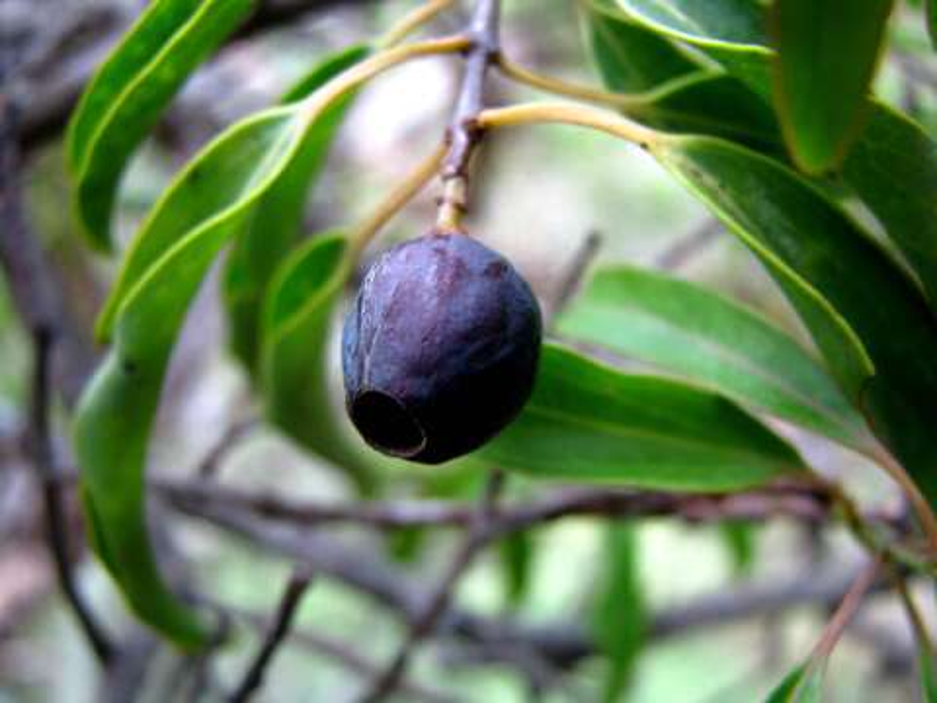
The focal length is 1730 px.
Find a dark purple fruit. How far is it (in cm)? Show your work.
Pixel: (440, 348)
Edges: (405, 457), (473, 241)
Span in pixels = √((473 − 405)² + (457 − 241)²) = 226 px
Actual span ≈ 1.4 cm
Depth = focal length × actual span ÷ span in pixels = 1730 × 1.4 ÷ 226 = 10.7 cm
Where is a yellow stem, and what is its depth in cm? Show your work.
Pixel: (570, 120)
Edges: (483, 112), (664, 137)
Span in pixels = √((664 − 483)² + (137 − 112)²) = 183 px
Actual span ≈ 1.3 cm
Depth = focal length × actual span ÷ span in pixels = 1730 × 1.3 ÷ 183 = 12.3 cm
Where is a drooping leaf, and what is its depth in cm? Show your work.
Pixel: (153, 344)
Edges: (114, 578), (235, 125)
Span in pixels = √((235 − 114)² + (578 − 125)²) = 469 px
Actual span ≈ 3.5 cm
Depth = focal length × actual span ÷ span in pixels = 1730 × 3.5 ÷ 469 = 12.9 cm
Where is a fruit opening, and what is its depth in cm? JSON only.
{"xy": [387, 424], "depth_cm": 11.3}
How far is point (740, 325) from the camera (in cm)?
13.9
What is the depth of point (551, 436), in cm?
13.4
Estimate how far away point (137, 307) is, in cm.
12.4
